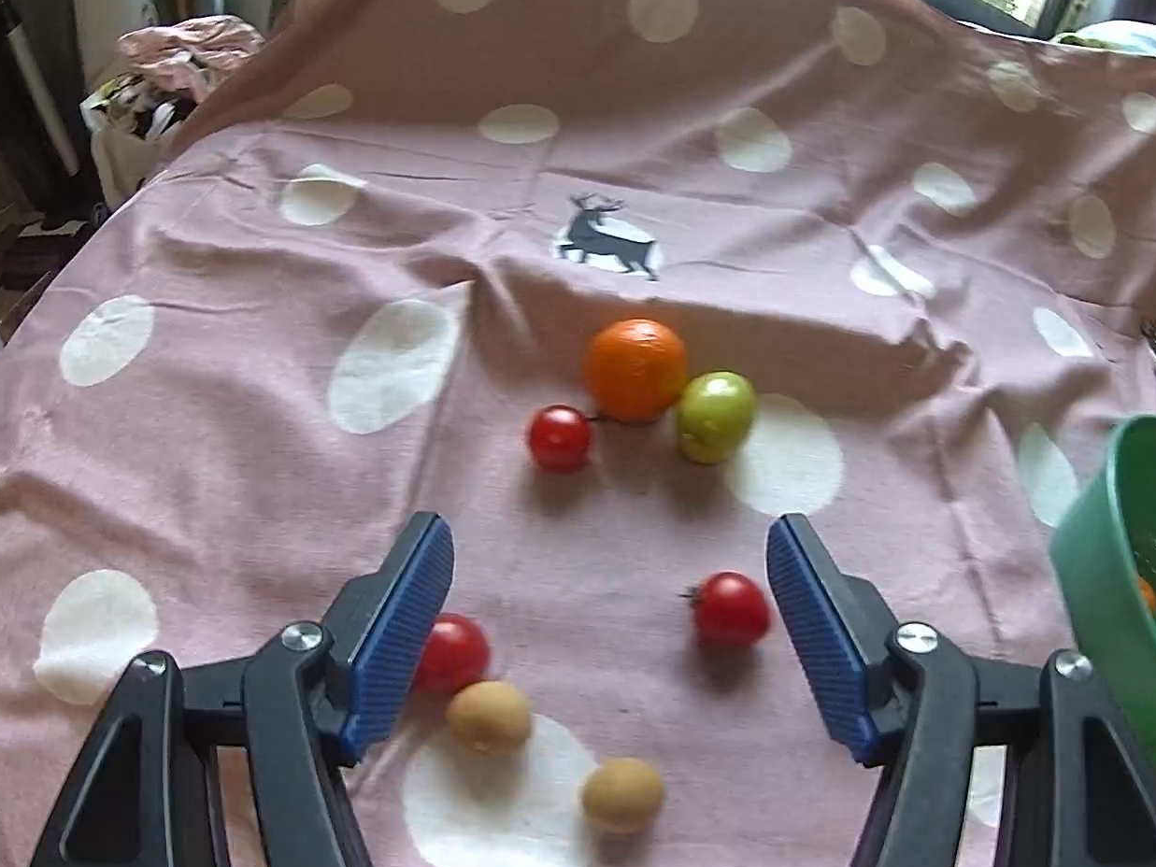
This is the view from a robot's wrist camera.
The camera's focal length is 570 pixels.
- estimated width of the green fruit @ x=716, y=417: 3.5 cm
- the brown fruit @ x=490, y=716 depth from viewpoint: 14.4 cm
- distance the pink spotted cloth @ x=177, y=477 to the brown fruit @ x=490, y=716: 16.9 cm
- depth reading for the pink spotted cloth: 19.1 cm
